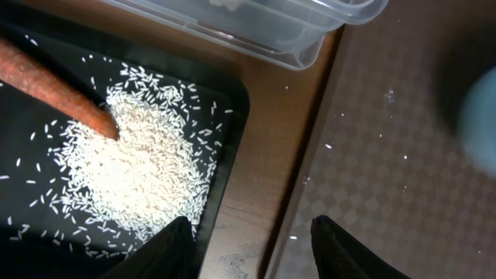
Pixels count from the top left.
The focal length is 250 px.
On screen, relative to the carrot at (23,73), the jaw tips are lower.
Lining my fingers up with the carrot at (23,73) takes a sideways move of 16 cm to the left.
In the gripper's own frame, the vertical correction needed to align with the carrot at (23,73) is 4 cm up.
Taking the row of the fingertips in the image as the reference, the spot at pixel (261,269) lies below it.
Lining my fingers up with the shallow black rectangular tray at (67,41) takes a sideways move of 15 cm to the left.
